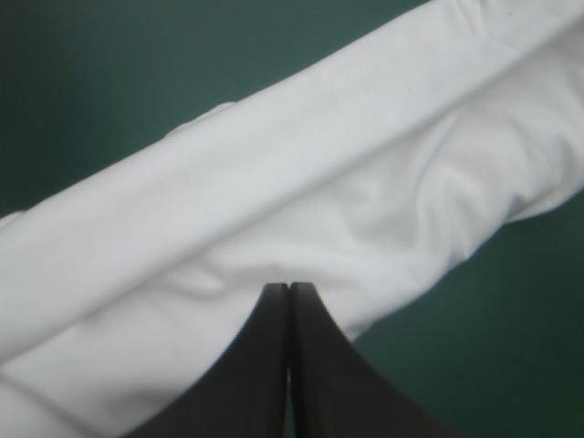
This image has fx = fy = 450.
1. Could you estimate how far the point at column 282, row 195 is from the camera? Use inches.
9.4 inches
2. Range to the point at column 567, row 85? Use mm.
281 millimeters
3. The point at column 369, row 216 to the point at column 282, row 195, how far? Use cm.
5.0 centimeters
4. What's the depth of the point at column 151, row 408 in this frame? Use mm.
214 millimeters
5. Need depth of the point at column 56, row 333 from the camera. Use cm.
21.5 centimeters
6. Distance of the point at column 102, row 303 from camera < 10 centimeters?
No
